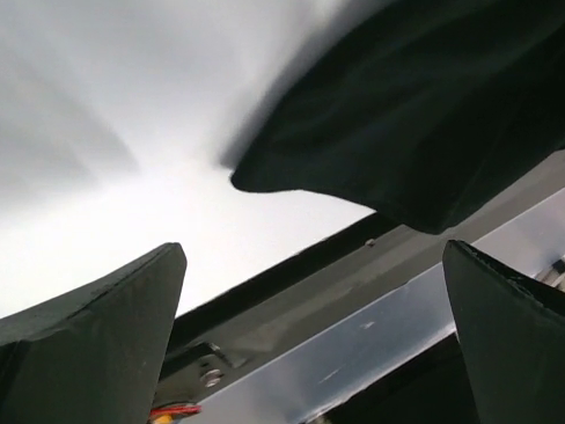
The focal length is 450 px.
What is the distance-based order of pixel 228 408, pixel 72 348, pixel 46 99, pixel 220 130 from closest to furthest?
pixel 72 348 → pixel 46 99 → pixel 220 130 → pixel 228 408

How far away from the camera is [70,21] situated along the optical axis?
12.3 cm

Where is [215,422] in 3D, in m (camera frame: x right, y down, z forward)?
(-0.070, 0.224, 0.491)

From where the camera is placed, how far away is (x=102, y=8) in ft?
0.406

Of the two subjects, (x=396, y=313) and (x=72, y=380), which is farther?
(x=396, y=313)

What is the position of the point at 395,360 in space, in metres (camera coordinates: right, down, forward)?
(0.192, 0.252, 0.756)

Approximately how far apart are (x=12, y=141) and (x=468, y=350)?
5.90 inches

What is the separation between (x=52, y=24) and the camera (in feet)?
0.399

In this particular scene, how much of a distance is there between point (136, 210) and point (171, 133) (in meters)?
0.041

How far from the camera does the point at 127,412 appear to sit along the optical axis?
0.109m

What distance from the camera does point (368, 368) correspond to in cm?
68.2

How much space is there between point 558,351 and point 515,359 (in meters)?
0.019

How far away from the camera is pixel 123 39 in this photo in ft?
0.437

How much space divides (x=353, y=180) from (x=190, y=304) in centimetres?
12.4

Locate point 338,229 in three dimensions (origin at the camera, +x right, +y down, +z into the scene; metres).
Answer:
(0.037, 0.011, 0.290)

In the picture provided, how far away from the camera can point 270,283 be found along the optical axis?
0.308 m

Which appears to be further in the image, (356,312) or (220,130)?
(356,312)

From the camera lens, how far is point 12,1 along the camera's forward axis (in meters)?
0.113

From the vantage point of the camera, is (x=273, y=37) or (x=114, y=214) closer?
(x=273, y=37)

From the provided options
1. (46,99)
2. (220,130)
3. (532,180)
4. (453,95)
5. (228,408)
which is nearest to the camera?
(46,99)

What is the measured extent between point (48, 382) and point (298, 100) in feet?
0.423

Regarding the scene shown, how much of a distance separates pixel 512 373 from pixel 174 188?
0.471 ft

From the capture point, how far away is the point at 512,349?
3.72 inches
